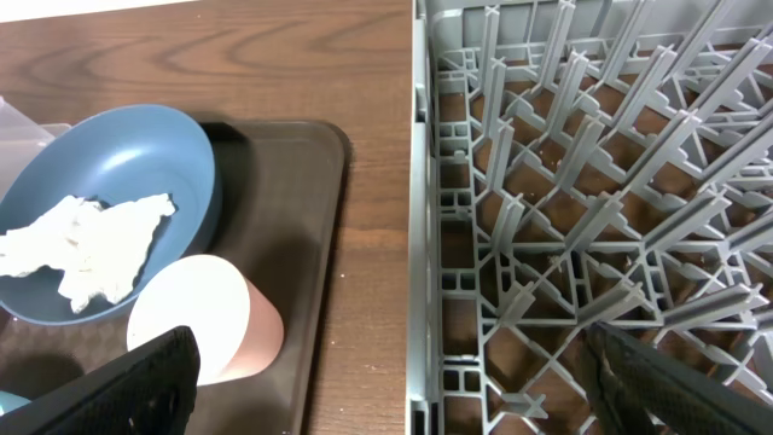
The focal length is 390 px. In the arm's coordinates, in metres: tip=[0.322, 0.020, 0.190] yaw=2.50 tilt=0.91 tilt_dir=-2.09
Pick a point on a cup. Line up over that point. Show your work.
Cup: at (199, 295)
Going straight down, the gripper lands at: (416, 386)
Gap right in the picture ≈ -0.127 m
Gap up in the picture ≈ 0.051 m
Picture right, in the arm's axes = (cos(yaw), sin(yaw)) = (cos(2.50), sin(2.50)) = (-0.801, 0.598)
Picture up, in the arm's axes = (-sin(yaw), cos(yaw)) = (-0.598, -0.801)
Move = gap right * picture right + gap up * picture up = -0.127 * (-0.801, 0.598) + 0.051 * (-0.598, -0.801) = (0.071, -0.117) m
New position = tip + move = (0.322, 0.020) + (0.071, -0.117) = (0.393, -0.097) m
Distance to move = sqrt(0.071^2 + (-0.117)^2) = 0.137 m
Lined up already (within 0.02 m)? 0.137 >= 0.02, so no
